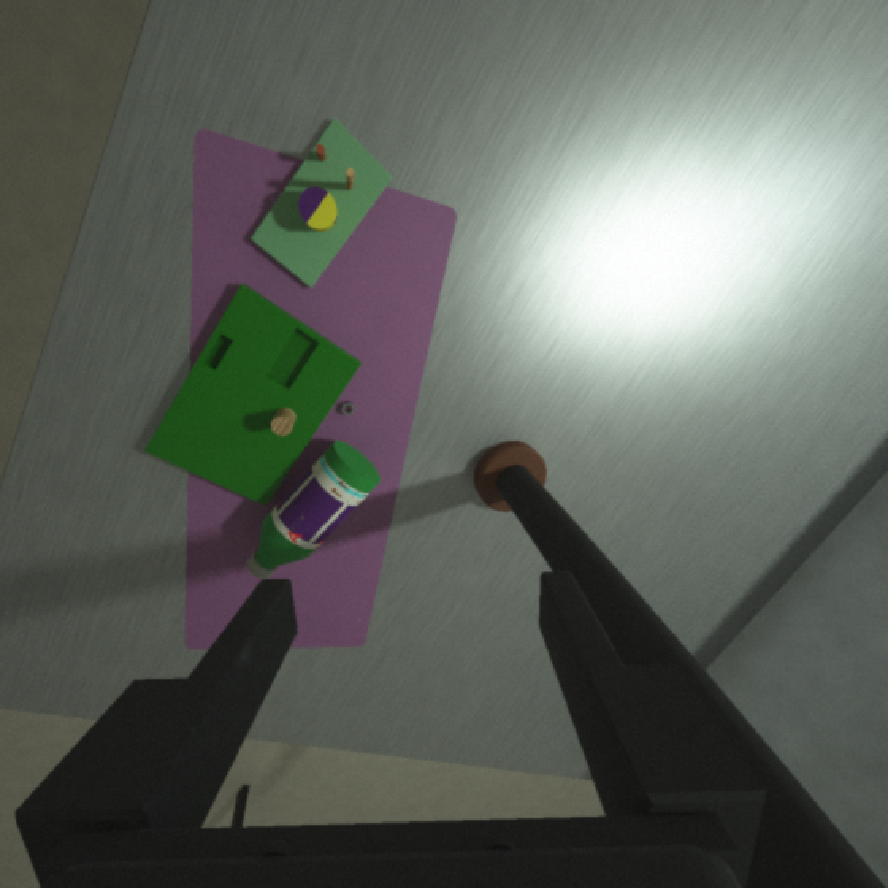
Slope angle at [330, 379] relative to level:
0 deg
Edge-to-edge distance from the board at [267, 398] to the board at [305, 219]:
3.2 centimetres
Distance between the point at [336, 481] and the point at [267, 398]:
10.6 centimetres
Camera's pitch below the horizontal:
64 deg
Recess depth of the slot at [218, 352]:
1.0 centimetres
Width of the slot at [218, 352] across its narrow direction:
1.1 centimetres
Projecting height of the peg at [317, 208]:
2.4 centimetres
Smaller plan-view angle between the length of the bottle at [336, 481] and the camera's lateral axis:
45 deg
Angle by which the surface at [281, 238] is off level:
0 deg
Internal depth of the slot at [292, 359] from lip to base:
0.9 centimetres
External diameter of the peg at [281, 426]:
1.9 centimetres
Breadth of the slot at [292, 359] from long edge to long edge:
2.4 centimetres
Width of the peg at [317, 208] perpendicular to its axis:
3.0 centimetres
